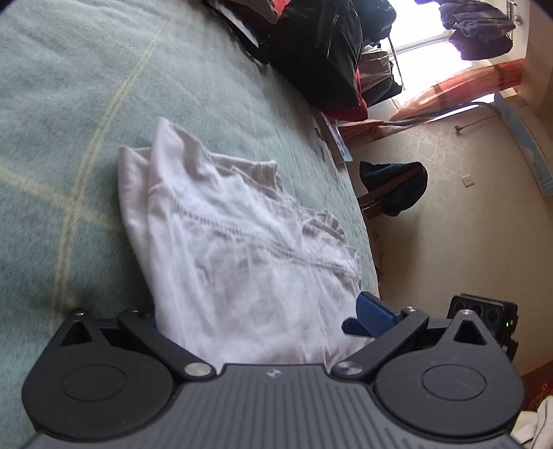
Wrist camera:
Out of the shirt located at <235, 249> and pixel <421, 260>, which one is the farther away?
[A] the shirt located at <235, 249>
[B] pixel <421, 260>
-> [B]
i need the depth for pixel <282, 190>
[A] 182 millimetres
[B] 301 millimetres
[C] 499 millimetres
-> [B]
What's the distance to pixel <404, 333> from the camera position?
[A] 23 millimetres
[B] 49 millimetres
[C] 33 millimetres
[D] 71 millimetres
-> [D]
How far is pixel <320, 155> to pixel <153, 31>?
[A] 222 millimetres
[B] 453 millimetres
-> [B]
If I drew a straight line from pixel <366, 173> to the shirt located at <235, 249>, how long would it be?
[A] 2204 millimetres
[B] 3480 millimetres
[C] 5494 millimetres
[D] 1396 millimetres
-> [D]
Estimate depth: pixel <320, 155>.
[A] 568 millimetres
[B] 952 millimetres
-> [A]
the camera and pixel <366, 173> more than 3000 millimetres apart?
[A] No
[B] Yes
-> [A]
Tell me how far it is between pixel <282, 190> and pixel <262, 236>.
[A] 61 millimetres
[B] 194 millimetres
[C] 34 millimetres
[D] 108 millimetres
-> [D]
